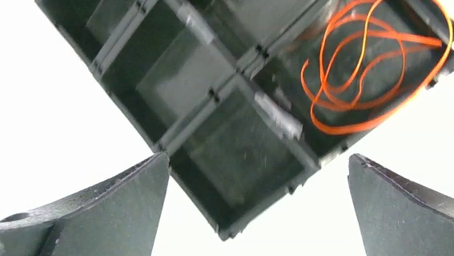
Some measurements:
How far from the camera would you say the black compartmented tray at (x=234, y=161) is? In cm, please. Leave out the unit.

39.5

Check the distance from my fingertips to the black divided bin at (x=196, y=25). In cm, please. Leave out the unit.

19.9

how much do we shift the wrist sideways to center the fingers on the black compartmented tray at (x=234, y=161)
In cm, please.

left: 3.1

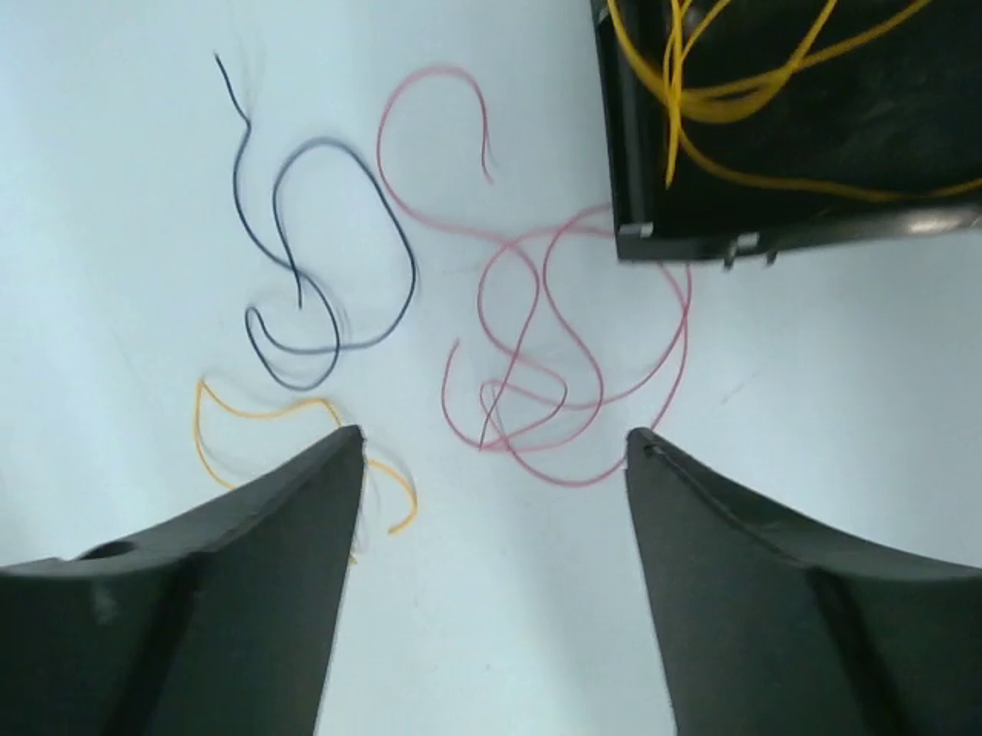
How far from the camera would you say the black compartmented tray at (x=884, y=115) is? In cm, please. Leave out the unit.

24.9

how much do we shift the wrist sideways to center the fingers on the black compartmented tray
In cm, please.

right: 16.4

